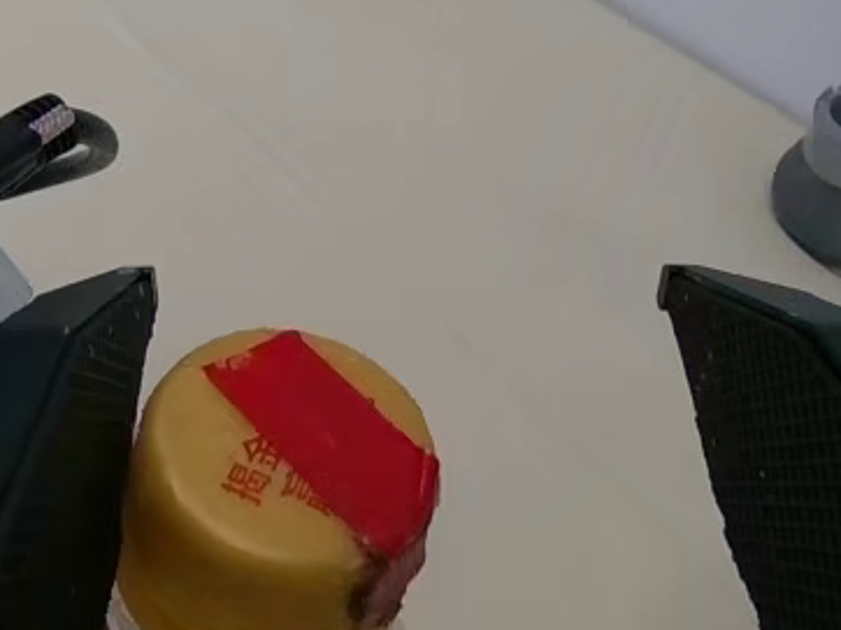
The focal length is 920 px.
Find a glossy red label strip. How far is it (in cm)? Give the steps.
Position in the image: (368, 470)
Endpoints: (255, 347), (426, 530)
Size in pixels = sqrt((426 - 255)^2 + (530 - 347)^2) = 250 px
True size: about 2.5 cm
Distance = focal length * true size / size in pixels = 920 * 2.5 / 250 = 9.2 cm
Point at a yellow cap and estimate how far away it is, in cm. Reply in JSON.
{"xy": [245, 580], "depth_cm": 7.8}
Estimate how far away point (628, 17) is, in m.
0.733
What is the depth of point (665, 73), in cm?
65.1
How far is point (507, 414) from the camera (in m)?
0.338
